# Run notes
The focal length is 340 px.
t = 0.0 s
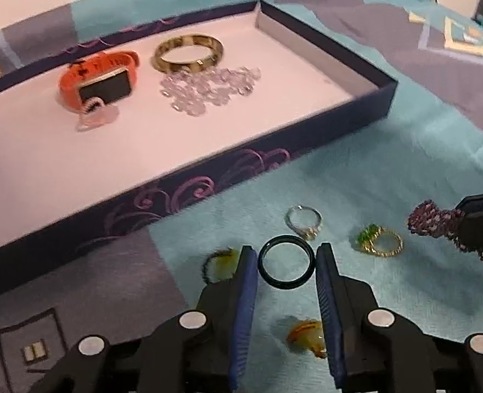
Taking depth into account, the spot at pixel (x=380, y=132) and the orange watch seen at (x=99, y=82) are 8.1 in apart.
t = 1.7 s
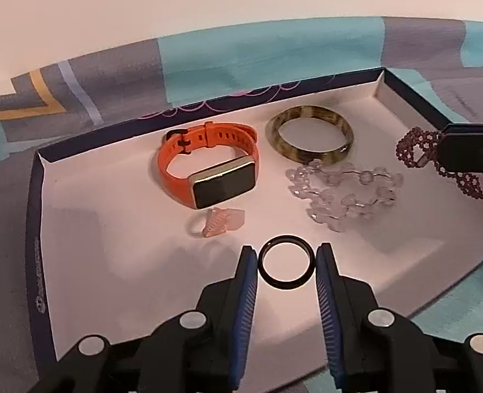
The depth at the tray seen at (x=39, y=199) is 7.4 in.
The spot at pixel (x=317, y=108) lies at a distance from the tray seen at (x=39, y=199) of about 8.6 in.
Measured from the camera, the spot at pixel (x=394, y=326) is 2.9 in away.
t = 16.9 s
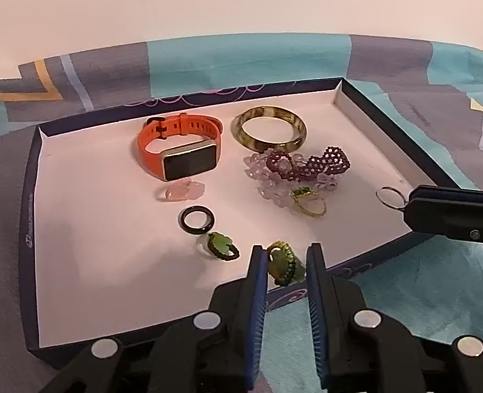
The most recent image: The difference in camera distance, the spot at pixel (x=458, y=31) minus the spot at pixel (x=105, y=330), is 11.0 in.
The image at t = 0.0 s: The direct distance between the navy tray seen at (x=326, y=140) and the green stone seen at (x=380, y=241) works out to 2.9 in.
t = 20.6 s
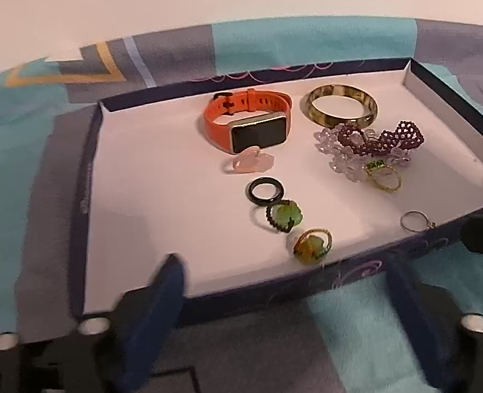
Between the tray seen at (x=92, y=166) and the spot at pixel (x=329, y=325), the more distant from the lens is the tray seen at (x=92, y=166).
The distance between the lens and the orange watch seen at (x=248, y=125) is 8.8 in.
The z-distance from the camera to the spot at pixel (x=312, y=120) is 10.4 in.
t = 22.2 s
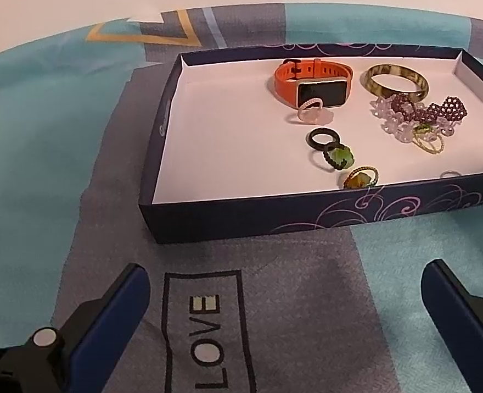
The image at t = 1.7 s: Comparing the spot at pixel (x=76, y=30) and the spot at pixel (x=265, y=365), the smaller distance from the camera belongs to the spot at pixel (x=265, y=365).
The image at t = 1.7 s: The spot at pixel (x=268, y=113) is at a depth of 10.1 in.
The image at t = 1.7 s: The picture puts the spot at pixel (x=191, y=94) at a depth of 12.1 in.
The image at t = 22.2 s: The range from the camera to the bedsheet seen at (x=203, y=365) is 5.4 in.
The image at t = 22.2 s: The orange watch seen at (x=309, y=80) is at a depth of 9.6 in.
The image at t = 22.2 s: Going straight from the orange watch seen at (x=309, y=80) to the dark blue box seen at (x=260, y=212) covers 5.1 in.
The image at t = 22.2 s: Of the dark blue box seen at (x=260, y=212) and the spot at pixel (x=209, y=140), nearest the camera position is the dark blue box seen at (x=260, y=212).
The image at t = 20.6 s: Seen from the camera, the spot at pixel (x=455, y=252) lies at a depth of 6.8 in.
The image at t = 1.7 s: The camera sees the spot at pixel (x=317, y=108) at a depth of 10.3 in.
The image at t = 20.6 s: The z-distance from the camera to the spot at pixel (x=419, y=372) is 5.1 in.
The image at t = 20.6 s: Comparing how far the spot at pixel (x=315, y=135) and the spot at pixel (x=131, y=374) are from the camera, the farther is the spot at pixel (x=315, y=135).
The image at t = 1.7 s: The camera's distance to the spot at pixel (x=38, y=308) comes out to 5.4 in.
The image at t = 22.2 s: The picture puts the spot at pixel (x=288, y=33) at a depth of 13.8 in.
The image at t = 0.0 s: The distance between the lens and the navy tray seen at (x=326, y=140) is 8.1 in.
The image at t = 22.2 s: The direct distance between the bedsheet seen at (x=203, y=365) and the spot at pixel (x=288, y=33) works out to 13.6 in.
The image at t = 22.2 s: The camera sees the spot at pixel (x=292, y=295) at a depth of 6.3 in.
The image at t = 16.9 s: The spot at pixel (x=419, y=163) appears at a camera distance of 10.0 in.
